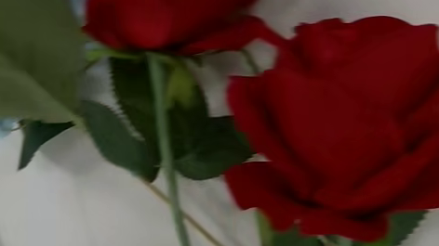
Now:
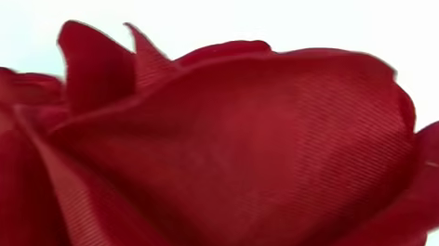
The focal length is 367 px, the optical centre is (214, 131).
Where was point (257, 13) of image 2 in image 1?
out of view
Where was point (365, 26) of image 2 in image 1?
out of view
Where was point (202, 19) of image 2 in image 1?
out of view
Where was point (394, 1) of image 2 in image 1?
out of view
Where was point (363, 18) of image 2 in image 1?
out of view
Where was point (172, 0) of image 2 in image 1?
out of view
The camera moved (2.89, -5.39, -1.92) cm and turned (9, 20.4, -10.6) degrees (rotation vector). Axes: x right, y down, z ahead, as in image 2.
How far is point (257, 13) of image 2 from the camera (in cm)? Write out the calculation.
Same point in image 1: out of view, so can't triangulate
Depth by eye ≈ 17.5 cm
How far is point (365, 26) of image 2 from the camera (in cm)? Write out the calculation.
Same point in image 1: out of view, so can't triangulate
Depth by eye ≈ 16.5 cm
